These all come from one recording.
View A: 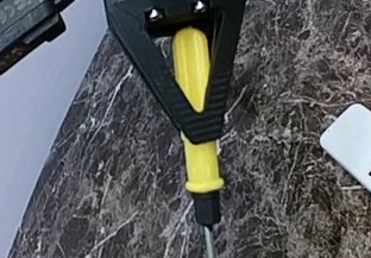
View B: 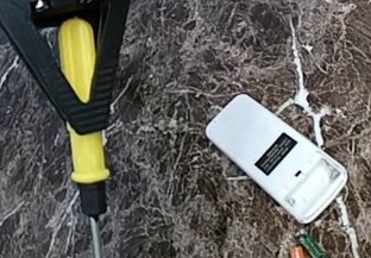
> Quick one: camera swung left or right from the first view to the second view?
Right
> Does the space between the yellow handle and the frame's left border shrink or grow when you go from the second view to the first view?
Grow
